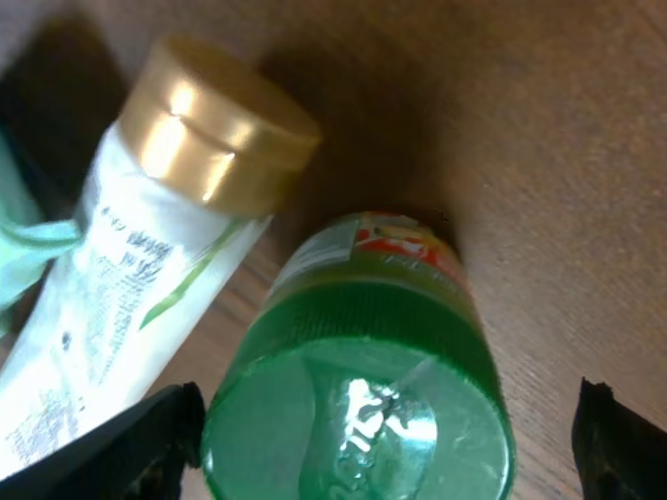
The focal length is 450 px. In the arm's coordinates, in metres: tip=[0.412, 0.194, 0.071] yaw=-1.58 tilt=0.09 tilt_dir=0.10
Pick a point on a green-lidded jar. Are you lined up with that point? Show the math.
Green-lidded jar: pixel (357, 414)
Where the gripper would land: (375, 413)
Error right in the image ≈ -0.003 m
Error up in the image ≈ 0.002 m
Image right, in the arm's axes = (cos(yaw), sin(yaw)) = (cos(-1.58), sin(-1.58)) = (-0.009, -1.000)
Image up, in the arm's axes = (-sin(yaw), cos(yaw)) = (1.000, -0.009)
Move = error right · image right + error up · image up = -0.003 · (-0.009, -1.000) + 0.002 · (1.000, -0.009) = (0.002, 0.003) m
Target = tip + move = (0.412, 0.194) + (0.002, 0.003) = (0.414, 0.197) m
Length of the move = √(0.002² + 0.003²) = 0.004 m
Lined up (within 0.02 m)? 0.004 < 0.02, so yes
